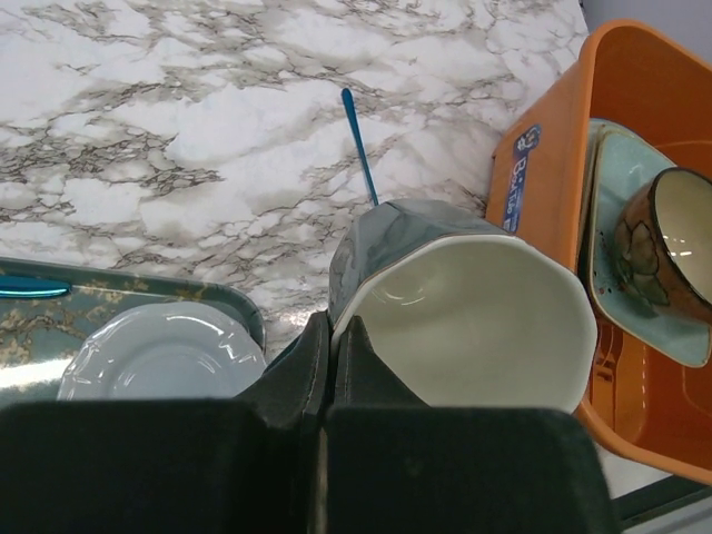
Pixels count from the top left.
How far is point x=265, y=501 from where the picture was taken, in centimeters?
5.3 centimeters
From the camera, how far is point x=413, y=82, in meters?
0.507 meters
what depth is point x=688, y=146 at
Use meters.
0.494 meters
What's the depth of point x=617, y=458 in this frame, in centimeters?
47.6 centimeters
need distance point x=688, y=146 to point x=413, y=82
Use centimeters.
32.4 centimeters
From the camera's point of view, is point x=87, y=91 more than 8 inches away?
yes
